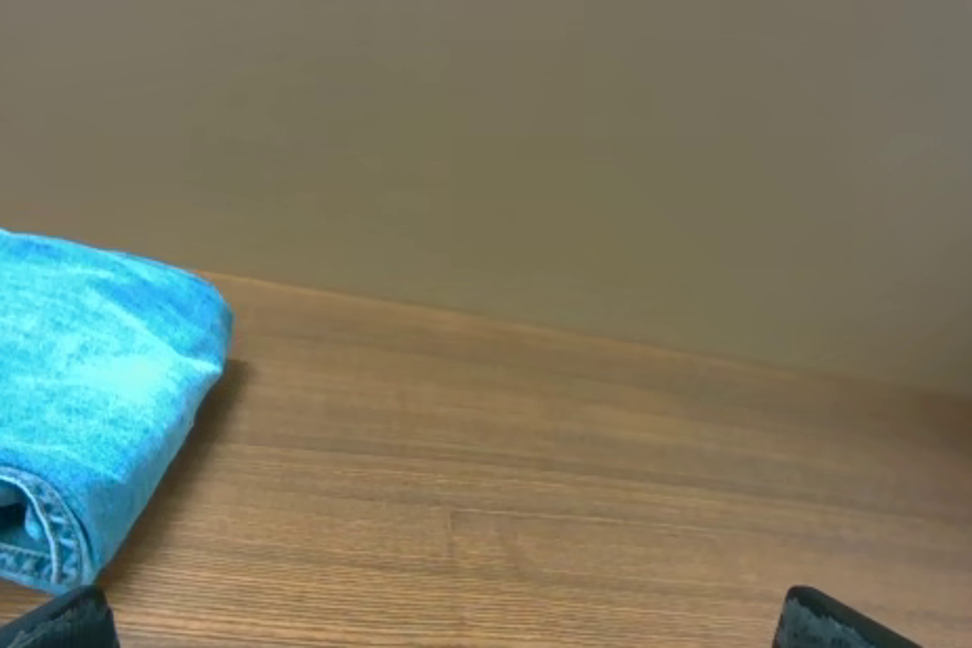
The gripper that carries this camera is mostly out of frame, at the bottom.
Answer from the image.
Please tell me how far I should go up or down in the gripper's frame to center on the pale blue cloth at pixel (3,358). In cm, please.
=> The TCP, moving up or down in the end effector's frame to center on the pale blue cloth at pixel (3,358), needs to go 7 cm down.
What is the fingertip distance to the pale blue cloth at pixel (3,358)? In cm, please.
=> Right now, the pale blue cloth at pixel (3,358) is 33 cm from the gripper tips.
